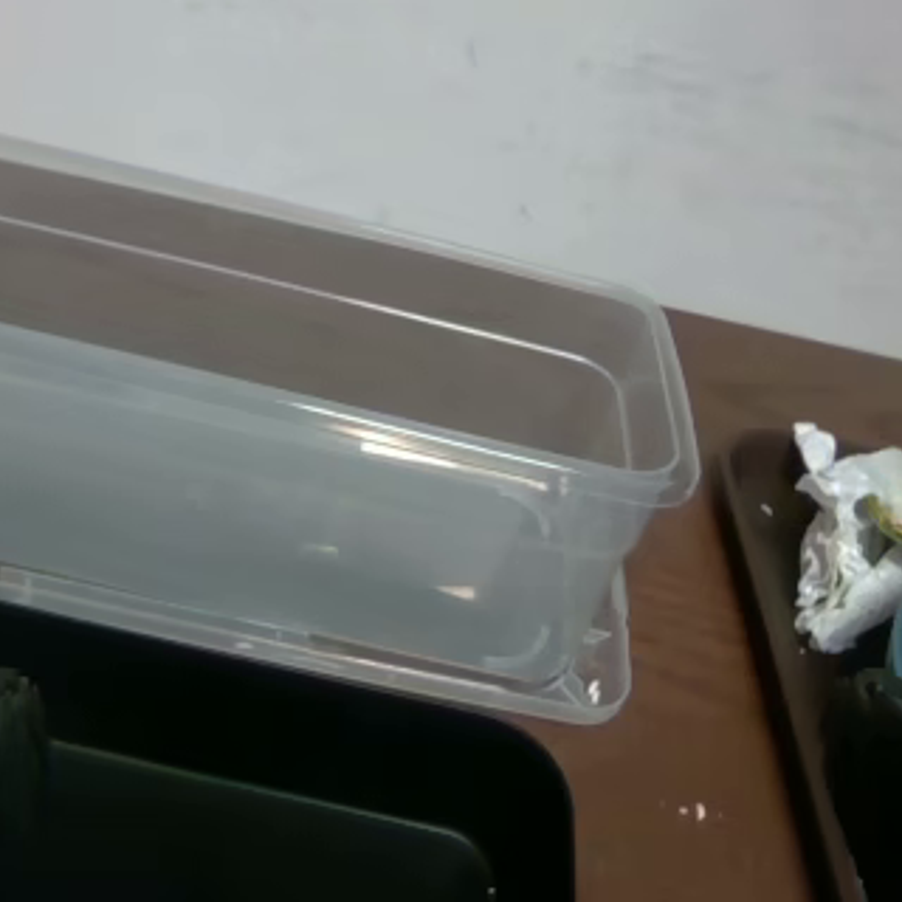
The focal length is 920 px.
- What is the full left/right, up/down, forward/back move of the jaws toward the black tray at (x=255, y=779)?
- left: 5.1 cm, down: 14.0 cm, forward: 11.4 cm
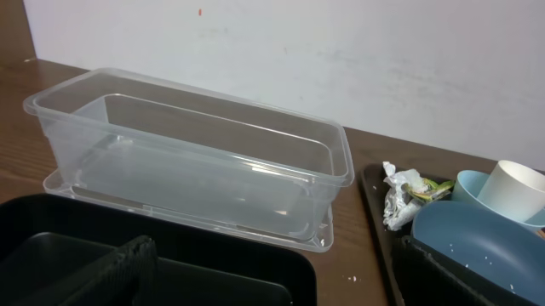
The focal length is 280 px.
- What is the full left/right, up/down, forward/back move of the jaws toward the black tray at (x=220, y=269)?
- left: 5.1 cm, down: 14.0 cm, forward: 11.4 cm
